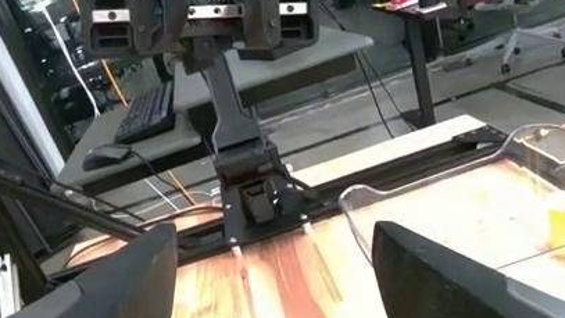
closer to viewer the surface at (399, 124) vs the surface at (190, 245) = the surface at (190, 245)
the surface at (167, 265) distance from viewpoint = 0.09 m
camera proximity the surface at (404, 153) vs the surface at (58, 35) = the surface at (404, 153)
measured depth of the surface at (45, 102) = 3.42 m
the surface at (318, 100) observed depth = 3.75 m
